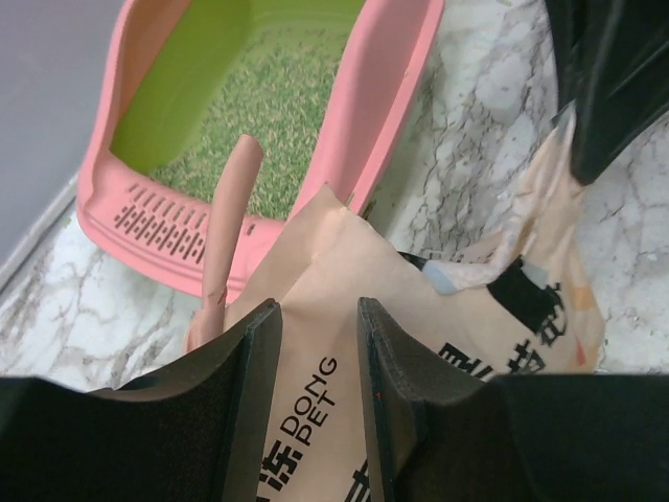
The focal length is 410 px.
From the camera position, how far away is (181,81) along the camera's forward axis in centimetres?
45.4

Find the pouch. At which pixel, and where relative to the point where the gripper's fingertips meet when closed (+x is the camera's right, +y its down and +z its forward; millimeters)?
(418,298), offset (39, -2, 13)

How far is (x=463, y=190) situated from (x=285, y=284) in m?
0.27

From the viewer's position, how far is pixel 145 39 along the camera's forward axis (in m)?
0.39

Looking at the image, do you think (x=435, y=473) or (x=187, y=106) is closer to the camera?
(x=435, y=473)

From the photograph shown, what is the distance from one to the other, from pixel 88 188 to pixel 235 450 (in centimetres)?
35.8

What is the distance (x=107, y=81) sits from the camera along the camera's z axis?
368 mm

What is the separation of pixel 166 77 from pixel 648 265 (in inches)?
19.19

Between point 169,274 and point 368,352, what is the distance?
0.27 metres

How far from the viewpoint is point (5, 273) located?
50.4 cm

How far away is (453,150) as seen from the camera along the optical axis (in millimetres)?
393

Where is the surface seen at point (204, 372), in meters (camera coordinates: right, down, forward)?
(-0.026, 0.023, 0.079)

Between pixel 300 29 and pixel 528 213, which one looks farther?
pixel 300 29

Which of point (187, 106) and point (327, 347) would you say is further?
point (187, 106)

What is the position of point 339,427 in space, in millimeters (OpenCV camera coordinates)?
(0, 63, 152)

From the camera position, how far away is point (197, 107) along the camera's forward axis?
0.47 meters

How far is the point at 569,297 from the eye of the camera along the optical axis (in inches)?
7.31

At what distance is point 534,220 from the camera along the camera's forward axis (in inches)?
6.85
